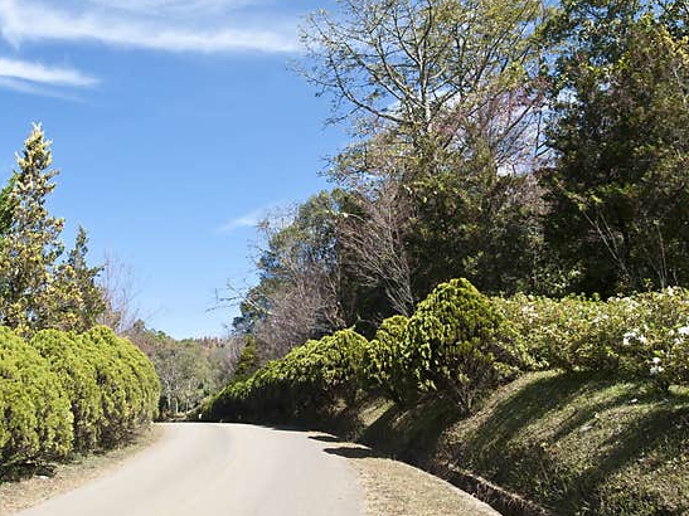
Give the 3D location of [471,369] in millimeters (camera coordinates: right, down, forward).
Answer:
(1980, 1749, 10290)

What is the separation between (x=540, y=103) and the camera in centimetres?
2015

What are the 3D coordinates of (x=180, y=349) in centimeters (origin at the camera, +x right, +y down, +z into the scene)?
(-1407, 779, 5178)

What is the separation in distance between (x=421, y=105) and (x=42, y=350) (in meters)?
17.0

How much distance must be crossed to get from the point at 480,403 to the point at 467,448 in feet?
3.91

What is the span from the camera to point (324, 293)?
25843mm

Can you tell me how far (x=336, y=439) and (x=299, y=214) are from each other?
2458cm

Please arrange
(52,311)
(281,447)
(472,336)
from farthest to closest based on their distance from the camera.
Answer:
(52,311)
(281,447)
(472,336)

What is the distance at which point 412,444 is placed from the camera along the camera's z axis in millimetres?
11508

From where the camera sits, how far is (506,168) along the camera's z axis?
19.6 metres

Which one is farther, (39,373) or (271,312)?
(271,312)

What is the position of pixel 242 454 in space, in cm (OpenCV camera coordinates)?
(-181, 342, 1084)

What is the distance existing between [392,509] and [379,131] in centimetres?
1792

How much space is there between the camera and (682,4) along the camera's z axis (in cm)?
2158

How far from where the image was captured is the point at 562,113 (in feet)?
46.3

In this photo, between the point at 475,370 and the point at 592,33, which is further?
the point at 592,33

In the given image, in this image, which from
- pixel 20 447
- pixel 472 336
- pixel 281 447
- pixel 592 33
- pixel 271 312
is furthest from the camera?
pixel 271 312

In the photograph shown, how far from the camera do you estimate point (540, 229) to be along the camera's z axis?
51.4 ft

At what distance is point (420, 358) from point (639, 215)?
4.77 m

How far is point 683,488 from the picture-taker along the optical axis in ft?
16.8

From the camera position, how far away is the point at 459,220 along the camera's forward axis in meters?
16.2

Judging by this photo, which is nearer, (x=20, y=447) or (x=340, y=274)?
(x=20, y=447)

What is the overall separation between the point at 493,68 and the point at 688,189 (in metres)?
14.4
